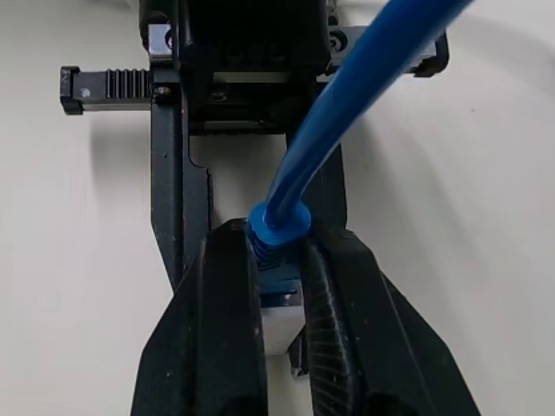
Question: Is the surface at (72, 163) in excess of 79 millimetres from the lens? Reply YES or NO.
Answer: YES

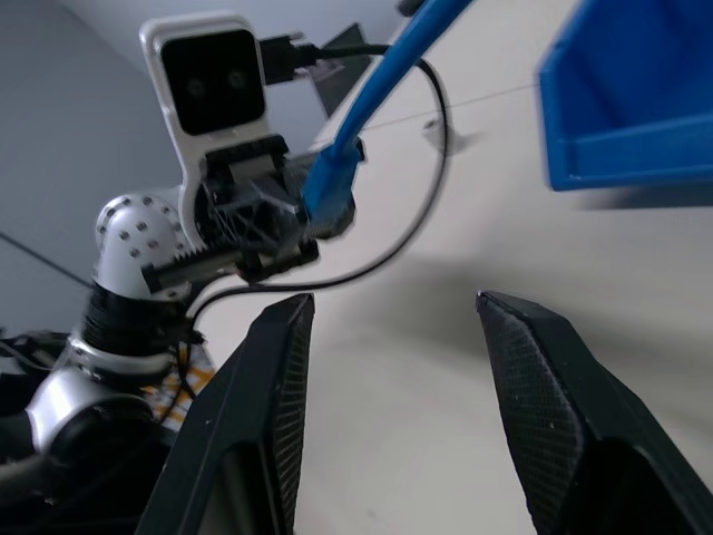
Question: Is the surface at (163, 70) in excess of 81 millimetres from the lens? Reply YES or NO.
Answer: YES

